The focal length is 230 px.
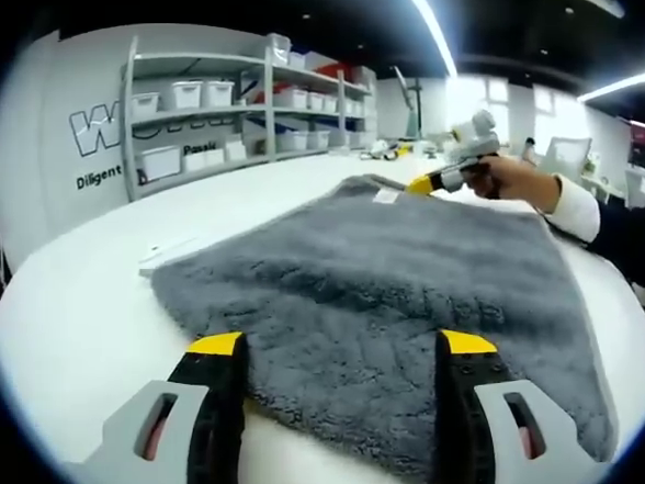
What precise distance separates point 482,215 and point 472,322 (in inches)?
7.78

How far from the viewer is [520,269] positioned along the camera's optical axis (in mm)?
145

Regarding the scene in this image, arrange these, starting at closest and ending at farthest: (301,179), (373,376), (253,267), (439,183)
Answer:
(373,376) < (253,267) < (439,183) < (301,179)

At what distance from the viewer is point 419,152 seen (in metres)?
1.218

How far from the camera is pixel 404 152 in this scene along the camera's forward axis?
982 millimetres

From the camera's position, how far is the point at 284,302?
14.6cm

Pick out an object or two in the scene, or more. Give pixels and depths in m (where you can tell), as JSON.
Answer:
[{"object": "white table", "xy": [81, 311]}, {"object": "towel", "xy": [366, 300], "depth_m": 0.144}]

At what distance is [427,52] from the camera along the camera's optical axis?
10.248 feet

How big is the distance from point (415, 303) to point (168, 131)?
2.632 meters

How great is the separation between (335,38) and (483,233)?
14.288ft

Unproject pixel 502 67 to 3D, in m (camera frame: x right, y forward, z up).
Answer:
(3.745, 2.738, 3.691)

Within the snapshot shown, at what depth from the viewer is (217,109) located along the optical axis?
1686 millimetres

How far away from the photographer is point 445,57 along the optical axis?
279.8 cm

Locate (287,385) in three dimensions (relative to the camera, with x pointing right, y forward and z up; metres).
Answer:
(-0.017, 0.095, -0.067)

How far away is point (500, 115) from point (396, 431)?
588.6cm

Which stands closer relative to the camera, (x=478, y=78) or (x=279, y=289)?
(x=279, y=289)

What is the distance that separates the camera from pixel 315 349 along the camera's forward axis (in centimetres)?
11.4

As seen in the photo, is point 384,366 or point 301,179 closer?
point 384,366
